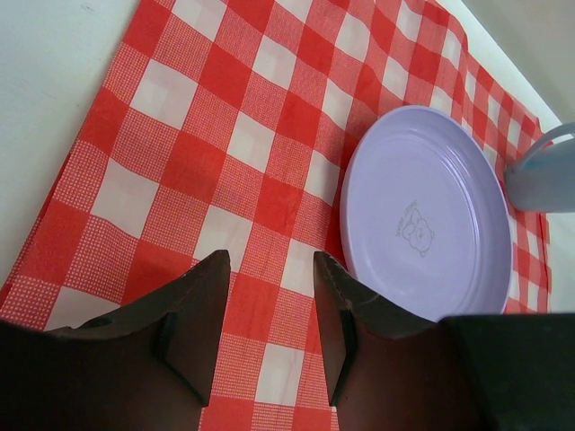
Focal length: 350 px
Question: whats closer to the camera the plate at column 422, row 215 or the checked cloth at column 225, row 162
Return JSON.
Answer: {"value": "checked cloth"}

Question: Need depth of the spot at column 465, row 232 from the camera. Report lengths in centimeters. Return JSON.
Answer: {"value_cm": 32.9}

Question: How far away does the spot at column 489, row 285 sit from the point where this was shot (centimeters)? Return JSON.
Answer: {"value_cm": 31.5}

